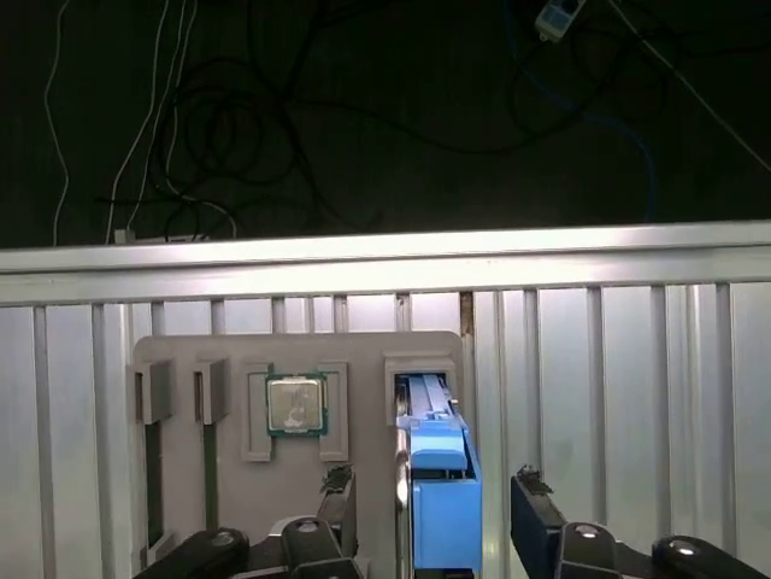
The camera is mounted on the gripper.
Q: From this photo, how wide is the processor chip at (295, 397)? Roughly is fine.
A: Roughly 3 cm.
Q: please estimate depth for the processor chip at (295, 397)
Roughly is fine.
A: The processor chip at (295, 397) sits about 28 cm away.
